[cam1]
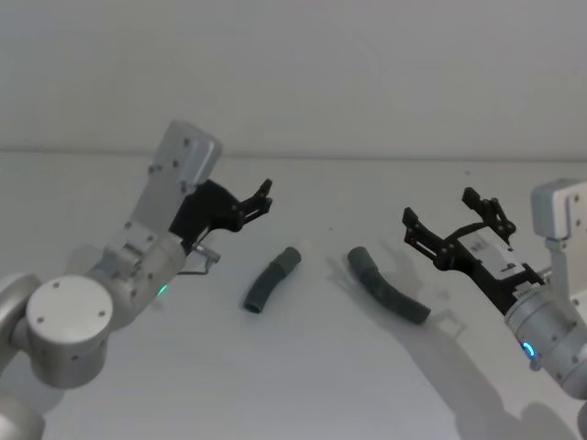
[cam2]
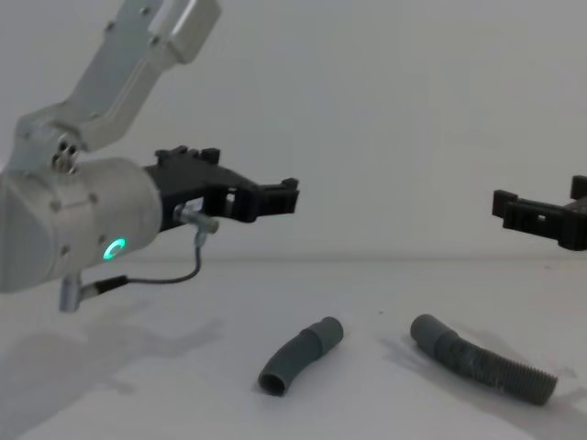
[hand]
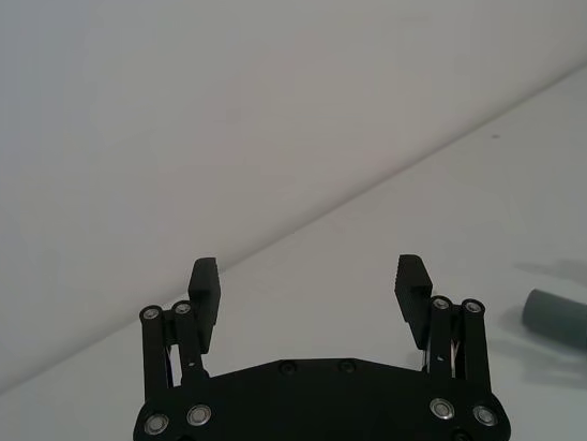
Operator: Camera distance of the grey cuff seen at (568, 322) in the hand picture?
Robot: approximately 26.2cm
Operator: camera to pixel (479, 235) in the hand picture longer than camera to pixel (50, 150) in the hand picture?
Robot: yes
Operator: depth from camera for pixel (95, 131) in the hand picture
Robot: approximately 30.0cm
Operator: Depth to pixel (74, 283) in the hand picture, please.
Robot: approximately 33.8cm
